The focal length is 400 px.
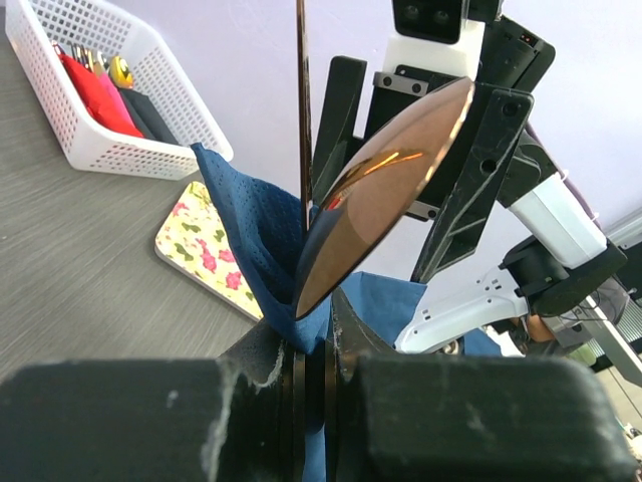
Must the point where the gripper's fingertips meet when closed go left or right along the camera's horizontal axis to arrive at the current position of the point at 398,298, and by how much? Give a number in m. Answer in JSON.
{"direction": "right", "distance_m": 0.043}

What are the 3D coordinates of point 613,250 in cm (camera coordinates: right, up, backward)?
(33.8, -0.9, -45.1)

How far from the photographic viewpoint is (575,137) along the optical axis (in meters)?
0.719

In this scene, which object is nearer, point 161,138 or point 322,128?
point 322,128

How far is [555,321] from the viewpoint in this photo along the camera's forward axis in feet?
3.309

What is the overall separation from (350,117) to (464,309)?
0.377m

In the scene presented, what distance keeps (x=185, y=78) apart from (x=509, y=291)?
0.645 meters

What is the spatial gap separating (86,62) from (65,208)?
314 mm

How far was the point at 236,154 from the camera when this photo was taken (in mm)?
823

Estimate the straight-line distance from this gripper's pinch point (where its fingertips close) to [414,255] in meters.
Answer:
0.769

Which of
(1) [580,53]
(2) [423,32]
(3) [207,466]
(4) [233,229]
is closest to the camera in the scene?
(3) [207,466]

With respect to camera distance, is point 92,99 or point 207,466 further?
point 92,99

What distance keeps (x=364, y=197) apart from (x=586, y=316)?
1115 mm

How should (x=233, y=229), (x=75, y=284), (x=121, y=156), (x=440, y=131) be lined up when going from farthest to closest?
1. (x=121, y=156)
2. (x=75, y=284)
3. (x=233, y=229)
4. (x=440, y=131)

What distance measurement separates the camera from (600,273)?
462 mm

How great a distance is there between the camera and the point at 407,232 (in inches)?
34.15

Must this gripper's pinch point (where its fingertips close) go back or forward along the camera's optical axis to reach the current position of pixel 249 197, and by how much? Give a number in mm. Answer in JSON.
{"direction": "back", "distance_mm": 43}

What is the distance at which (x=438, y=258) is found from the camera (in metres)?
0.217

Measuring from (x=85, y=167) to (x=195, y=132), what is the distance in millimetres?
211

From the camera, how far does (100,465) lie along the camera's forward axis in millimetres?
28

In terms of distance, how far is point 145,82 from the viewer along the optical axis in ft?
2.418

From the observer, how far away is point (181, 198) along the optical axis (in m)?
0.648

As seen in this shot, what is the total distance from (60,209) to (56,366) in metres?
0.538

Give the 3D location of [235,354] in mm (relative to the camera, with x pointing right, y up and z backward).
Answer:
(-18, -23, -80)

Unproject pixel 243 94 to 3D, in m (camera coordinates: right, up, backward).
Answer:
(-0.154, 0.290, -0.769)

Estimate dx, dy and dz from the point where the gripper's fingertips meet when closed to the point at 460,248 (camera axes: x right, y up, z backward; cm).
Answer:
(9.2, 1.5, -10.3)

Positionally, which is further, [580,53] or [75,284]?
[580,53]
